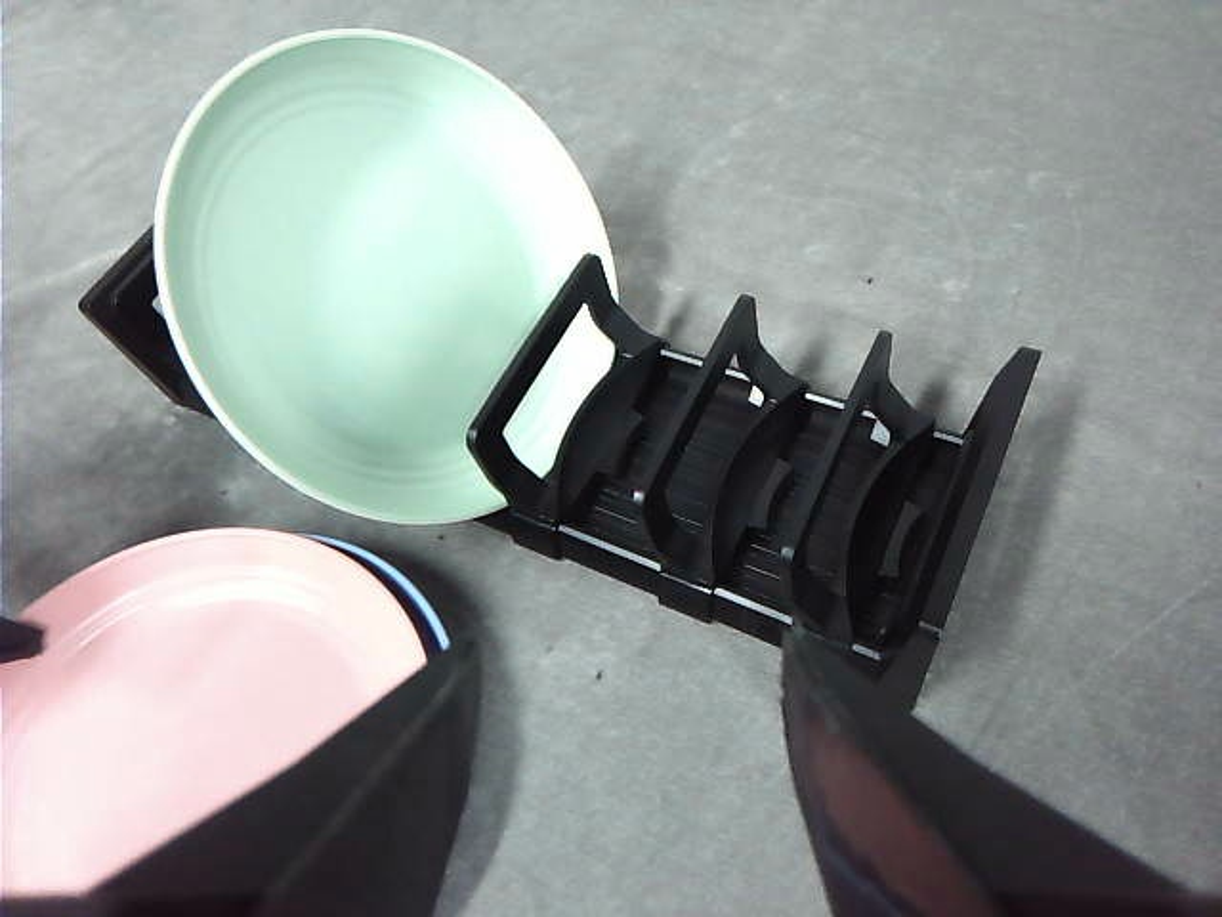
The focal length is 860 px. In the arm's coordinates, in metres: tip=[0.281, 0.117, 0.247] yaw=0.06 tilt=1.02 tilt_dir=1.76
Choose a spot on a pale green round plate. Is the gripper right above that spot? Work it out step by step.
Pale green round plate: pixel (373, 268)
Going straight down, the gripper lands: below the picture
Gap right in the picture ~ -0.132 m
Gap up in the picture ~ 0.232 m
Picture right, in the arm's axes = (cos(yaw), sin(yaw)) = (cos(0.06), sin(0.06)) = (0.998, 0.060)
Picture up, in the arm's axes = (-sin(yaw), cos(yaw)) = (-0.060, 0.998)
Move = gap right * picture right + gap up * picture up = -0.132 * (0.998, 0.060) + 0.232 * (-0.060, 0.998) = (-0.146, 0.224) m
Goal = tip + move = (0.281, 0.117) + (-0.146, 0.224) = (0.135, 0.341) m
Distance to move = sqrt((-0.146)**2 + 0.224**2) = 0.267 m
Lined up (within 0.02 m)? 0.267 >= 0.02, so no
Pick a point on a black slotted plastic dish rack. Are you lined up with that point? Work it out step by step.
Black slotted plastic dish rack: pixel (764, 497)
Going straight down, the gripper lands: below the picture
Gap right in the picture ~ 0.020 m
Gap up in the picture ~ 0.155 m
Picture right, in the arm's axes = (cos(yaw), sin(yaw)) = (cos(0.06), sin(0.06)) = (0.998, 0.060)
Picture up, in the arm's axes = (-sin(yaw), cos(yaw)) = (-0.060, 0.998)
Move = gap right * picture right + gap up * picture up = 0.020 * (0.998, 0.060) + 0.155 * (-0.060, 0.998) = (0.011, 0.156) m
Goal = tip + move = (0.281, 0.117) + (0.011, 0.156) = (0.292, 0.273) m
Distance to move = sqrt(0.011**2 + 0.156**2) = 0.156 m
Lined up (within 0.02 m)? 0.156 >= 0.02, so no
